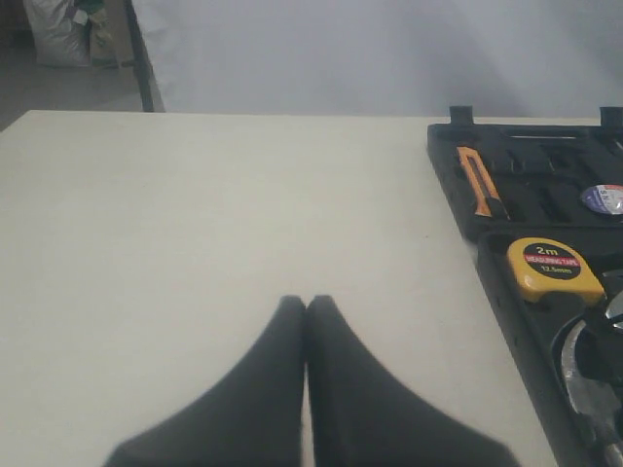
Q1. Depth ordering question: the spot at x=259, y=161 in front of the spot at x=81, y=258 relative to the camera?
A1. no

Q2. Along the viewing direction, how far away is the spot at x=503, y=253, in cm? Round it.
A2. 38 cm, roughly.

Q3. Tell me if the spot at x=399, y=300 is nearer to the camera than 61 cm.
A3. yes

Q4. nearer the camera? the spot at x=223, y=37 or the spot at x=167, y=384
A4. That would be the spot at x=167, y=384.

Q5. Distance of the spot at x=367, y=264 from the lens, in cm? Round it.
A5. Somewhere near 40 cm.

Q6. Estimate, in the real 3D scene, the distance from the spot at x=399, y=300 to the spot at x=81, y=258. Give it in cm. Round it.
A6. Around 27 cm.

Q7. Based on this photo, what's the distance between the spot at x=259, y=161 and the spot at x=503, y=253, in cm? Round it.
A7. Around 26 cm, point to point.

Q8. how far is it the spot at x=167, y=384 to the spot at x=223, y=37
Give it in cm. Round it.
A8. It's about 52 cm.

